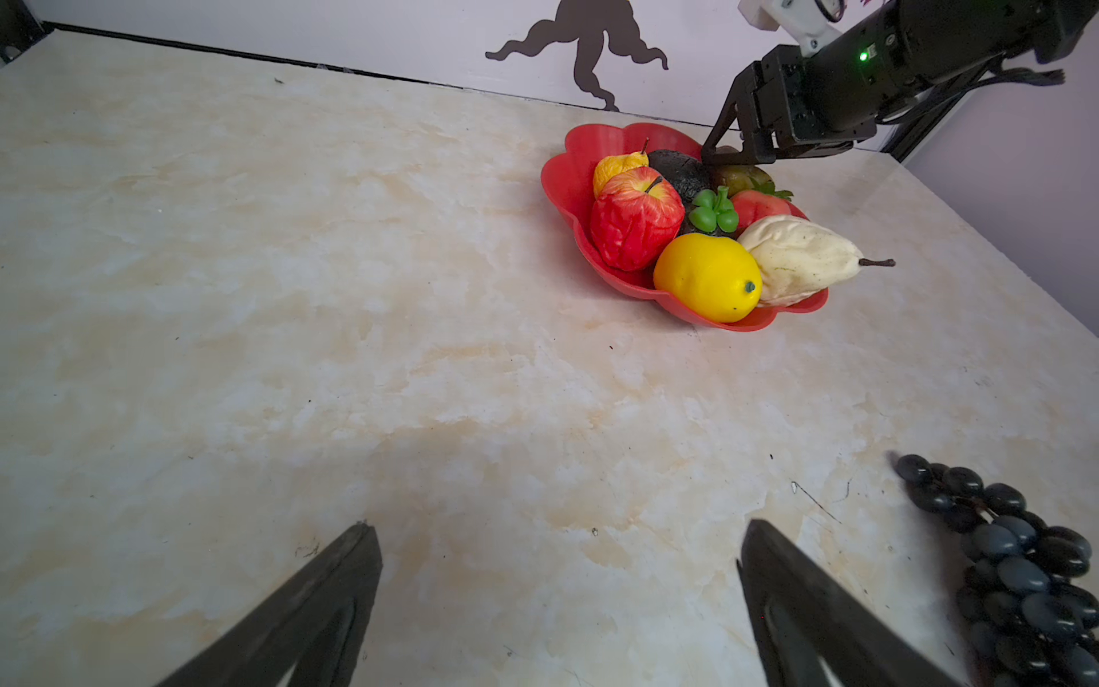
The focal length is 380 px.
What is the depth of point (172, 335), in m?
0.222
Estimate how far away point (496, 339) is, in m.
0.269
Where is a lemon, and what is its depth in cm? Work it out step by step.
Position in the image: (707, 270)
Endpoints: (667, 246), (757, 302)
Apparent span = √((757 − 667)² + (302 − 246)²) = 106 px
Actual span ≈ 7.1 cm
Distance = focal length × actual span ÷ apparent span = 380 × 7.1 ÷ 106 = 25.5 cm
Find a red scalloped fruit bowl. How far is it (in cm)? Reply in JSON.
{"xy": [593, 141], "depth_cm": 37.3}
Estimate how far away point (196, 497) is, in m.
0.181
